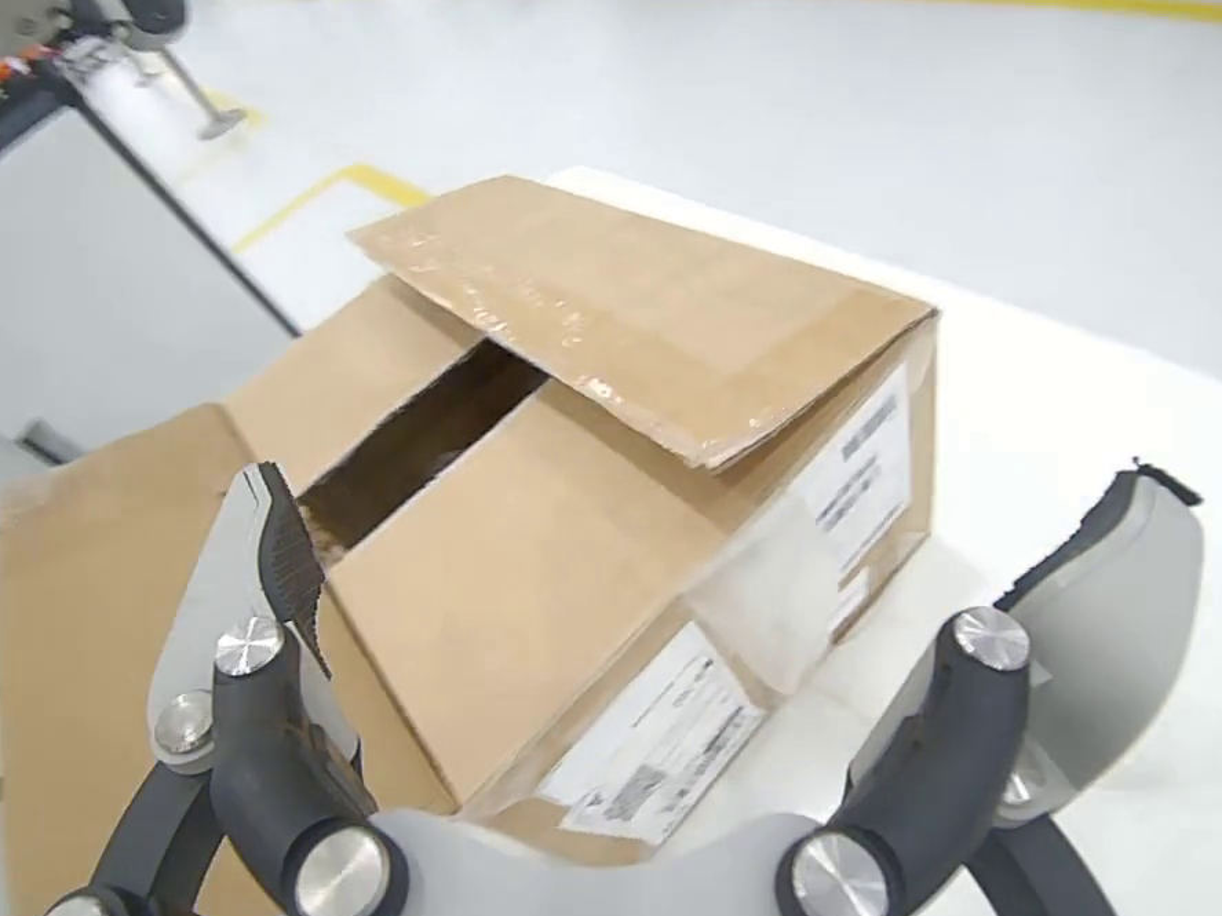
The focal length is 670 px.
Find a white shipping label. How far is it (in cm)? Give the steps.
Pixel: (633, 777)
Edges: (585, 832), (727, 667)
Apparent size = √((727 − 585)² + (832 − 667)²) = 218 px
True size ≈ 8.2 cm
Depth = focal length × true size ÷ apparent size = 670 × 8.2 ÷ 218 = 25.2 cm
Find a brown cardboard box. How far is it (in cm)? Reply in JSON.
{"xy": [595, 459], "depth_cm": 25.9}
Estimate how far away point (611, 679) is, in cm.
21.7
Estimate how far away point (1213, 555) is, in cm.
30.7
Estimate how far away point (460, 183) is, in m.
2.225
